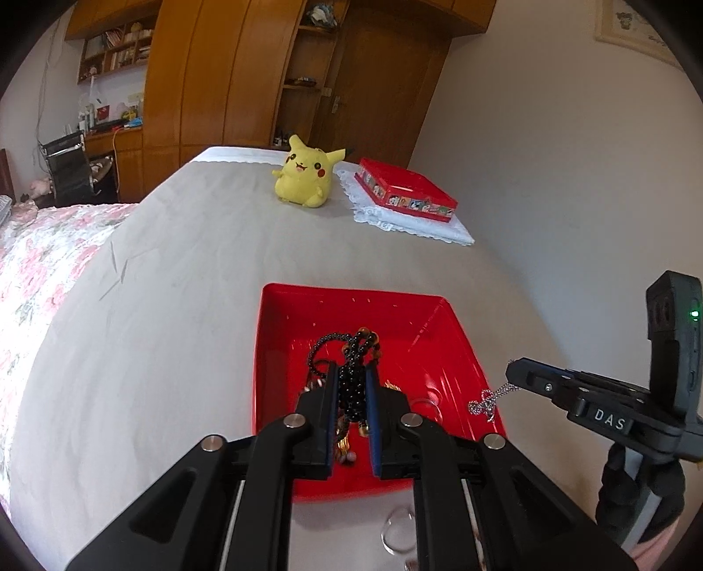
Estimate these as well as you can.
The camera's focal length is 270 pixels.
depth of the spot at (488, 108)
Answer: ~128.4 cm.
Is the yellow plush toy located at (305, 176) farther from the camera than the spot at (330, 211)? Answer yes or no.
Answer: No.
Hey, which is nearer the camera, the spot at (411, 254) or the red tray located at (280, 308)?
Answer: The red tray located at (280, 308).
